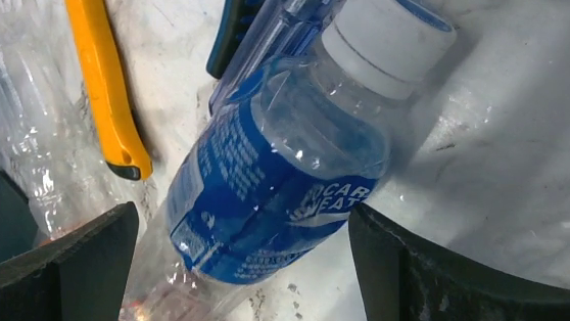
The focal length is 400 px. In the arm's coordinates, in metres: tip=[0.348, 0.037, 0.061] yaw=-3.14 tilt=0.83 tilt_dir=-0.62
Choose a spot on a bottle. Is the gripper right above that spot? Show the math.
Bottle: pixel (296, 149)
Going straight down, the gripper lands at: (241, 214)
Gap right in the picture ≈ 0.028 m
Gap up in the picture ≈ 0.035 m
Picture right, in the arm's axes = (cos(yaw), sin(yaw)) = (cos(-3.14), sin(-3.14)) = (-1.000, -0.002)
Picture up, in the arm's axes = (-sin(yaw), cos(yaw)) = (0.002, -1.000)
Move = gap right × picture right + gap up × picture up = 0.028 × (-1.000, -0.002) + 0.035 × (0.002, -1.000) = (-0.028, -0.035) m
Goal = tip + move = (0.348, 0.037) + (-0.028, -0.035) = (0.320, 0.002) m
Length of the move = √((-0.028)² + (-0.035)²) = 0.045 m
Lined up (within 0.02 m)? 0.045 ≥ 0.02, so no
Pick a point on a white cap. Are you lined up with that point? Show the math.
White cap: pixel (387, 37)
Going straight down, the gripper lands at: (241, 214)
Gap right in the picture ≈ 0.042 m
Gap up in the picture ≈ 0.065 m
Picture right, in the arm's axes = (cos(yaw), sin(yaw)) = (cos(-3.14), sin(-3.14)) = (-1.000, -0.002)
Picture up, in the arm's axes = (-sin(yaw), cos(yaw)) = (0.002, -1.000)
Move = gap right × picture right + gap up × picture up = 0.042 × (-1.000, -0.002) + 0.065 × (0.002, -1.000) = (-0.042, -0.065) m
Goal = tip + move = (0.348, 0.037) + (-0.042, -0.065) = (0.306, -0.028) m
Length of the move = √((-0.042)² + (-0.065)²) = 0.077 m
Lined up (within 0.02 m)? 0.077 ≥ 0.02, so no
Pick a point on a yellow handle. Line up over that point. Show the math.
Yellow handle: pixel (122, 144)
Going straight down, the gripper lands at: (241, 214)
Gap right in the picture ≈ -0.125 m
Gap up in the picture ≈ -0.010 m, ignoring height (the point only appears above the landing spot because of the viewpoint)
Picture right, in the arm's axes = (cos(yaw), sin(yaw)) = (cos(-3.14), sin(-3.14)) = (-1.000, -0.002)
Picture up, in the arm's axes = (-sin(yaw), cos(yaw)) = (0.002, -1.000)
Move = gap right × picture right + gap up × picture up = -0.125 × (-1.000, -0.002) + (-0.010) × (0.002, -1.000) = (0.125, 0.010) m
Goal = tip + move = (0.348, 0.037) + (0.125, 0.010) = (0.473, 0.047) m
Length of the move = √(0.125² + 0.010²) = 0.125 m
Lined up before the move (within 0.02 m)? 0.125 ≥ 0.02, so no
